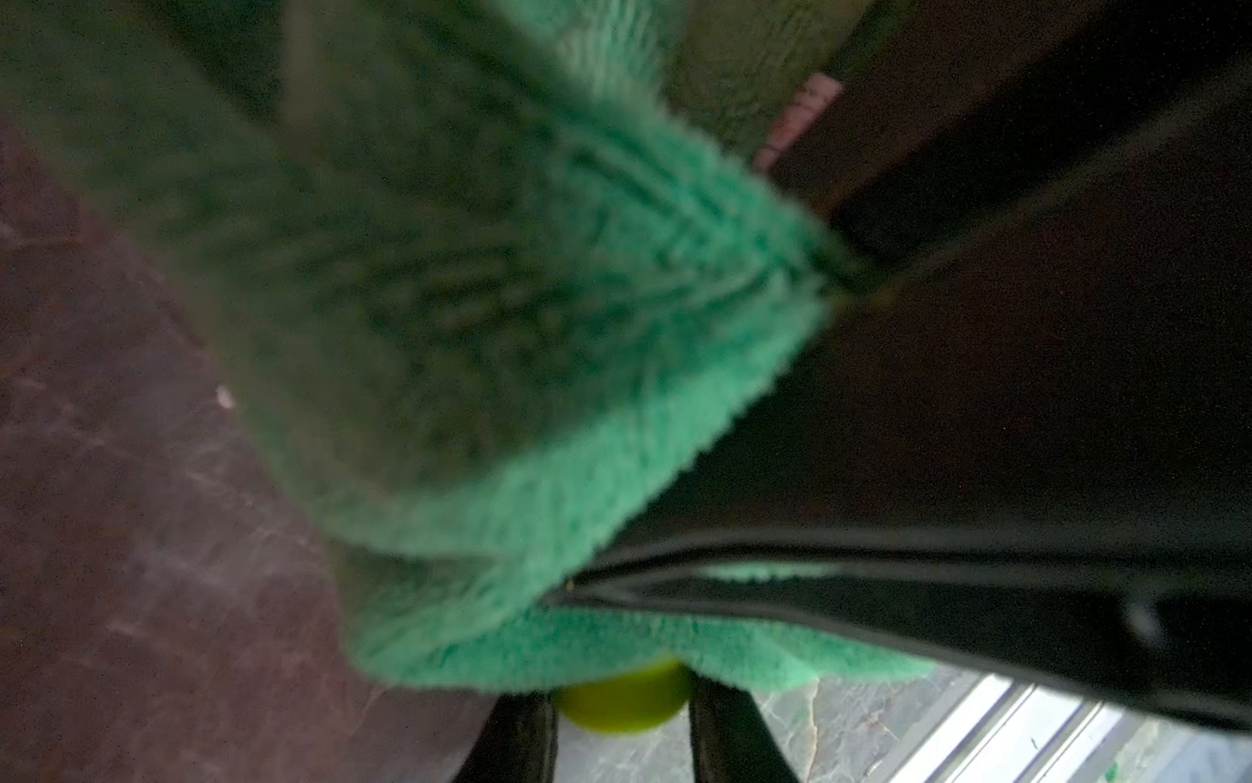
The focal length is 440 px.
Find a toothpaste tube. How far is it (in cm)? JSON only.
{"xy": [623, 695], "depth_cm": 7.3}
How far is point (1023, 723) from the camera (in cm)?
14.1
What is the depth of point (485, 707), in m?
0.096
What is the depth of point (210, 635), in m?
0.081
